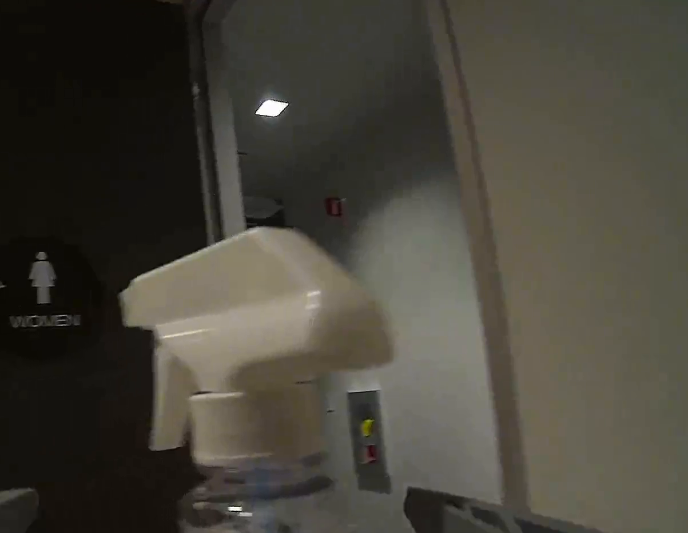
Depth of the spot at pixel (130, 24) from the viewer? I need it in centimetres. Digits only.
152.9
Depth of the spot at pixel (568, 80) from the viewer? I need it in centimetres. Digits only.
68.7
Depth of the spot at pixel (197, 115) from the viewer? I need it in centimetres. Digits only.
161.0
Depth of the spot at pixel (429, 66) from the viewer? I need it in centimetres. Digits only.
290.0
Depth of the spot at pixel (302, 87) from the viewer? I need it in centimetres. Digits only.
290.6
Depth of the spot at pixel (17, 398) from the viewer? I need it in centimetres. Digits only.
110.1
